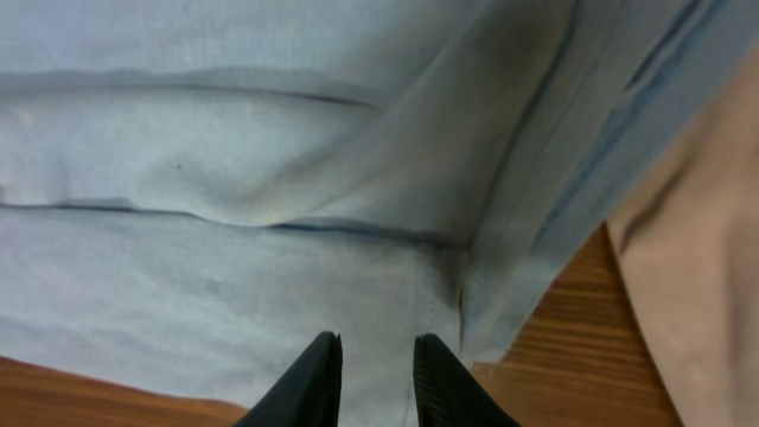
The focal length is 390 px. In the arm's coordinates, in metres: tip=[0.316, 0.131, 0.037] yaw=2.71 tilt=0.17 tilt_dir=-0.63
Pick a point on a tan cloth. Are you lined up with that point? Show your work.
Tan cloth: pixel (683, 224)
Going straight down, the gripper lands at: (394, 277)
Offset right in the picture ~ 0.077 m
Offset up in the picture ~ 0.027 m
Picture right, in the arm's axes = (cos(yaw), sin(yaw)) = (cos(2.71), sin(2.71)) = (-0.908, 0.418)
Picture up, in the arm's axes = (-sin(yaw), cos(yaw)) = (-0.418, -0.908)
Move = offset right * picture right + offset up * picture up = 0.077 * (-0.908, 0.418) + 0.027 * (-0.418, -0.908) = (-0.081, 0.008) m
Goal = tip + move = (0.316, 0.131) + (-0.081, 0.008) = (0.235, 0.139) m
Distance to move = sqrt((-0.081)**2 + 0.008**2) = 0.081 m
Lined up (within 0.02 m)? 0.081 >= 0.02, so no
